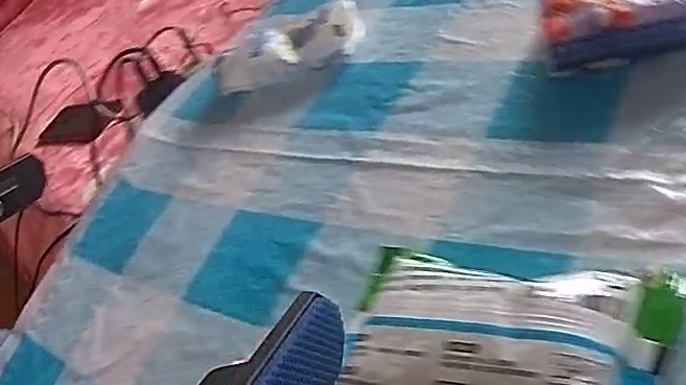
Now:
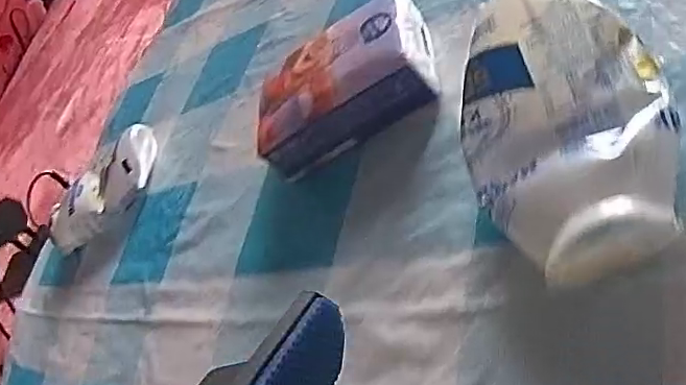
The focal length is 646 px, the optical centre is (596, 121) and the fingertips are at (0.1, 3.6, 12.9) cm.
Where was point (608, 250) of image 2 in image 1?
out of view
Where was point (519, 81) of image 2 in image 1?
out of view
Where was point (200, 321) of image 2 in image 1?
[436, 168]
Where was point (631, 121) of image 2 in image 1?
out of view
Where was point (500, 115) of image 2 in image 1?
out of view
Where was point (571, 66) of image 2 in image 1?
out of view
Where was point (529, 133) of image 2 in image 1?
out of view
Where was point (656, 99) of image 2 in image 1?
out of view
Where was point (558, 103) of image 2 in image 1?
out of view
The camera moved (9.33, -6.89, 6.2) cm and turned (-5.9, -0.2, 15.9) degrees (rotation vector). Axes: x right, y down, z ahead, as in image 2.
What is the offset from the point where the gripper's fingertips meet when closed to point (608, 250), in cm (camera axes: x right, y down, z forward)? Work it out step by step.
Same point in image 1: out of view, so can't triangulate
Depth ≈ 14.3 cm
Right of the camera = (x - centre x) · depth / focal length = (608 - 596) · 14.3 / 646 = 0.3 cm
Down from the camera = (y - centre y) · depth / focal length = (250 - 121) · 14.3 / 646 = 2.9 cm
From the fingertips = (right, down, depth) - fingertips = (0.3, 2.9, 14.3) - (0.1, 3.6, 12.9) = (0.2, -0.7, 1.4) cm
Between the fingers? no
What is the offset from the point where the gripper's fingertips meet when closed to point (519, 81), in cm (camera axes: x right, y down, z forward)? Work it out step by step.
Same point in image 1: out of view, so can't triangulate
Depth ≈ 18.5 cm
Right of the camera = (x - centre x) · depth / focal length = (519 - 596) · 18.5 / 646 = -2.2 cm
Down from the camera = (y - centre y) · depth / focal length = (81 - 121) · 18.5 / 646 = -1.1 cm
From the fingertips = (right, down, depth) - fingertips = (-2.2, -1.1, 18.5) - (0.1, 3.6, 12.9) = (-2.3, -4.7, 5.6) cm
Between the fingers? no
